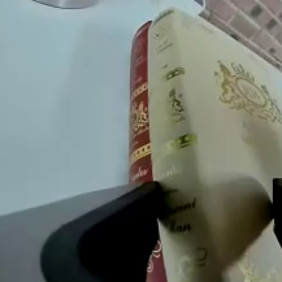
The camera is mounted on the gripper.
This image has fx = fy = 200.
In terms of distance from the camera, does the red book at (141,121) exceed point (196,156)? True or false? true
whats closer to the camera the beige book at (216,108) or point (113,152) the beige book at (216,108)
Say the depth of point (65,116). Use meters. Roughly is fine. ~0.18 m
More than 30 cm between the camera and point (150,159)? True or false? false
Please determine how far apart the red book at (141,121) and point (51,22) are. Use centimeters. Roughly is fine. ~17 cm
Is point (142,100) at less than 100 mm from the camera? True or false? false
